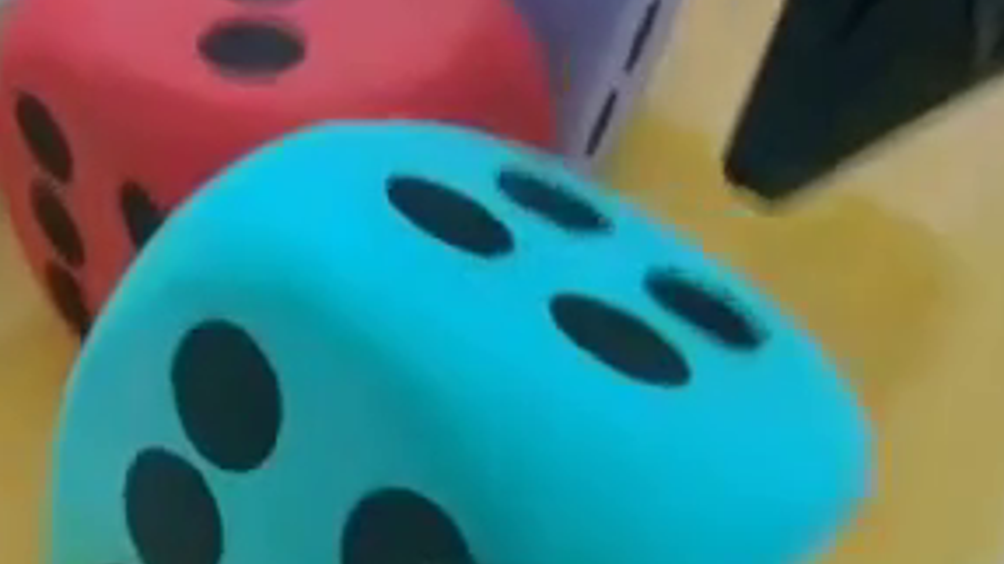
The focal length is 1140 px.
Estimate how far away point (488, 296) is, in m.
0.117
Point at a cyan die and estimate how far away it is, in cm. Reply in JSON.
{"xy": [428, 366], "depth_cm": 11.0}
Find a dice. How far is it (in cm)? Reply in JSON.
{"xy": [267, 8], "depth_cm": 18.1}
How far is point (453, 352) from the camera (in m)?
0.110
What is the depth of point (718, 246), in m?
0.277
